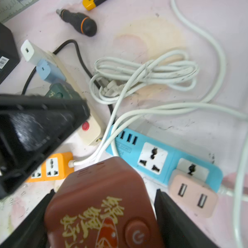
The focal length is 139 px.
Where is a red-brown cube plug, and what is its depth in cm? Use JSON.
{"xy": [101, 205], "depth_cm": 6.8}
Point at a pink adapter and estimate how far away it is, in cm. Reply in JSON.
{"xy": [194, 193], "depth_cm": 13.9}
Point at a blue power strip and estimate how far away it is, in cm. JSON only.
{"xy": [174, 160], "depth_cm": 19.0}
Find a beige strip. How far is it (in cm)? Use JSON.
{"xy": [90, 130], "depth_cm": 25.8}
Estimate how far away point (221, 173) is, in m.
0.166
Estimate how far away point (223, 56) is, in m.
0.200
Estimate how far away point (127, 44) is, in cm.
27.8
